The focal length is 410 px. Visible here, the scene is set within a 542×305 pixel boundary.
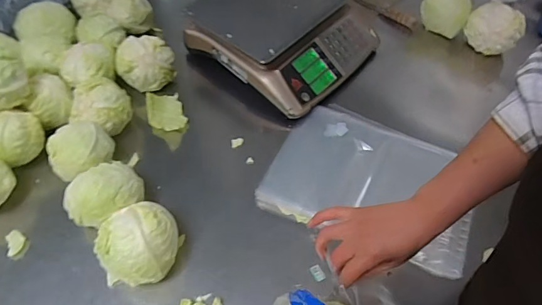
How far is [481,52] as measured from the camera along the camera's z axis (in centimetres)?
98.5

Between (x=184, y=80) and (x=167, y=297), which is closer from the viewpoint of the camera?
(x=167, y=297)

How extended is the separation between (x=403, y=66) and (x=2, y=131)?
90.9cm

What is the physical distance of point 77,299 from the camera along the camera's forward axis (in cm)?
62.0

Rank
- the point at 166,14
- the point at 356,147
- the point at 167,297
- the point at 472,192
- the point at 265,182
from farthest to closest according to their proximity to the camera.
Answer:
the point at 166,14, the point at 356,147, the point at 265,182, the point at 167,297, the point at 472,192

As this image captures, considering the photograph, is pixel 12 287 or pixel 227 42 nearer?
pixel 12 287

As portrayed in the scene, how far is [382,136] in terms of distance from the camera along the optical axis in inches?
32.42

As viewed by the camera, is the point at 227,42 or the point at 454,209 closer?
the point at 454,209

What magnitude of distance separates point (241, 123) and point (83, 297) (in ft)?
1.494

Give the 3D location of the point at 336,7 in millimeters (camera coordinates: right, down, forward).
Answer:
(150, -330, 932)

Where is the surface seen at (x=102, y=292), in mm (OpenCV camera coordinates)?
(-259, 215, 627)

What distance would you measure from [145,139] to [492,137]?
603 mm

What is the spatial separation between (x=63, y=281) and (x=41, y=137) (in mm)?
267

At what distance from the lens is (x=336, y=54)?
922mm

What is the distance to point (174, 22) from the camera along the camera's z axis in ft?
3.927

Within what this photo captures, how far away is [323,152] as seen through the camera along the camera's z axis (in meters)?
0.808

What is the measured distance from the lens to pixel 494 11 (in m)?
0.938

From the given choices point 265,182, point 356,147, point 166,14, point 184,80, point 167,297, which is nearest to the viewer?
point 167,297

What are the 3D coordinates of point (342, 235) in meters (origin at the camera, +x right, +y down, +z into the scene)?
(0.089, 0.102, 0.505)

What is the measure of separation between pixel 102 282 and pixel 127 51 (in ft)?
1.528

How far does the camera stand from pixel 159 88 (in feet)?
2.843

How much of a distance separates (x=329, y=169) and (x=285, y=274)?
0.227 m

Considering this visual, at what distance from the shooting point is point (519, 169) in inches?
17.80
